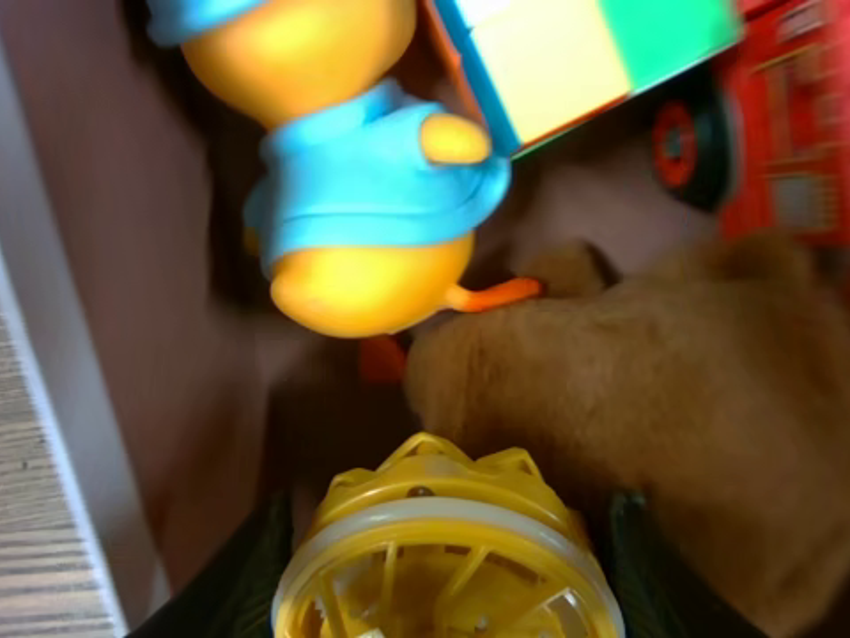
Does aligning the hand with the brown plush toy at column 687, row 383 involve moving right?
yes
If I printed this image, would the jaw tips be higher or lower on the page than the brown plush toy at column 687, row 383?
lower
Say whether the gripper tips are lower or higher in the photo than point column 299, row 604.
higher
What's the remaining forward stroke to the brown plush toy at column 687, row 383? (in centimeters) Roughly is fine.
2cm
